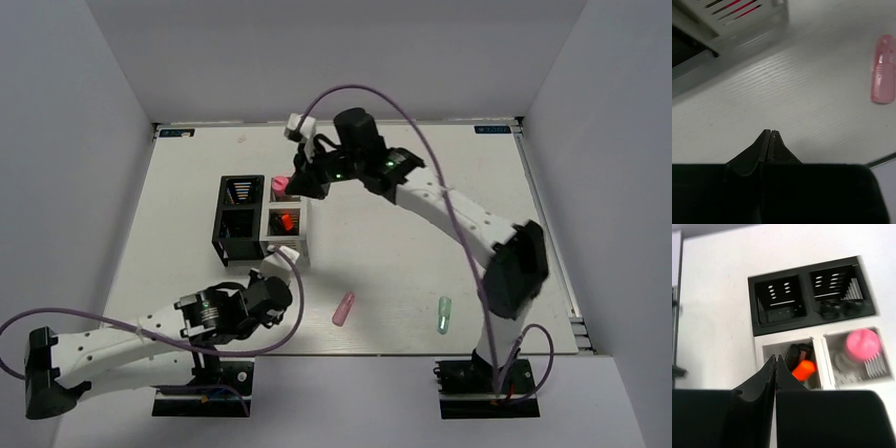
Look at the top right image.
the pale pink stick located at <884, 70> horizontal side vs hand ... right
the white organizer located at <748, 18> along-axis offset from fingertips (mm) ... 145
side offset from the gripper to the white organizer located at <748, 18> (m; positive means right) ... -0.031
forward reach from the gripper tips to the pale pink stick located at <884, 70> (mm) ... 105
